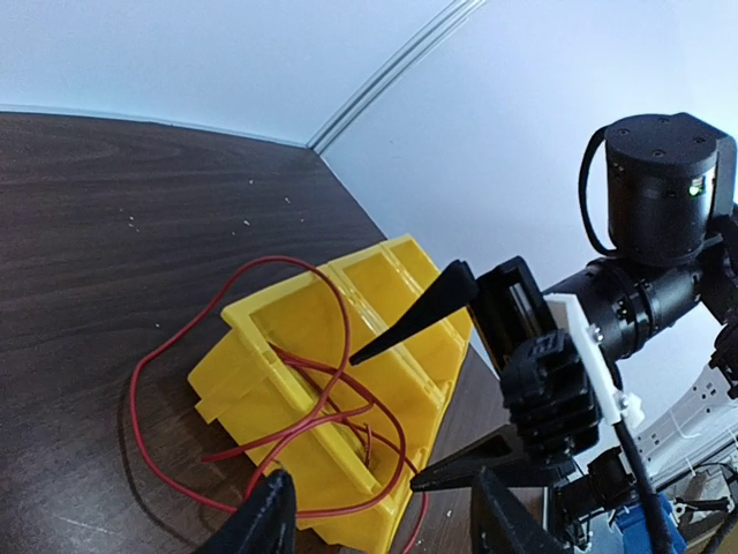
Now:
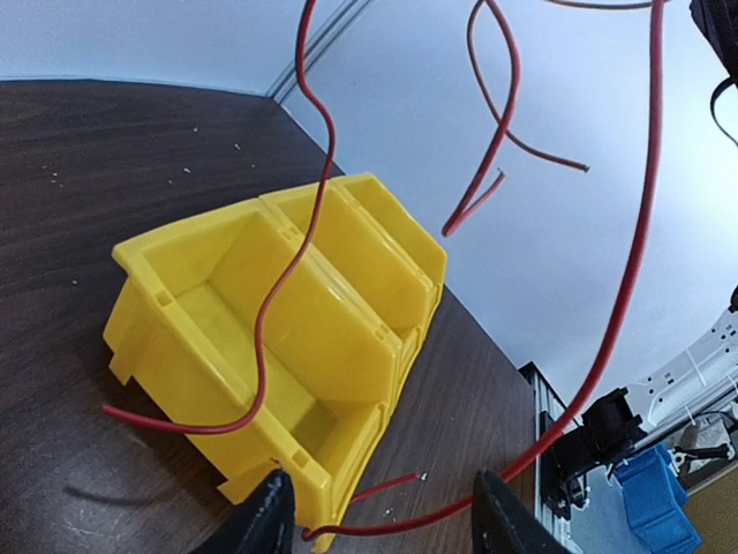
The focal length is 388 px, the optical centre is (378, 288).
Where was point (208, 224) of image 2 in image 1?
[294, 289]
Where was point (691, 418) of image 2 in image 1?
[691, 469]
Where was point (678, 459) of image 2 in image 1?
[679, 510]
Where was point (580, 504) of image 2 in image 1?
[583, 547]
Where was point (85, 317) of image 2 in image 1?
[169, 359]
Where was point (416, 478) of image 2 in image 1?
[443, 514]
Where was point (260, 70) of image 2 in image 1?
[304, 123]
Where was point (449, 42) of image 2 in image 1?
[482, 108]
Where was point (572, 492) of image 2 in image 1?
[577, 536]
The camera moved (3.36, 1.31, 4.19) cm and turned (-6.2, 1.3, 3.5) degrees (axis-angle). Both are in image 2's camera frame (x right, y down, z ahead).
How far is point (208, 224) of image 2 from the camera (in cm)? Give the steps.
Match in image 1: (294, 289)
Lens distortion: too large to triangulate
Depth by eye ~ 19.5 cm
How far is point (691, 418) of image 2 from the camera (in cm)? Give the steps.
Match in image 1: (691, 469)
Lens distortion: too large to triangulate
Depth by eye ~ 58.0 cm
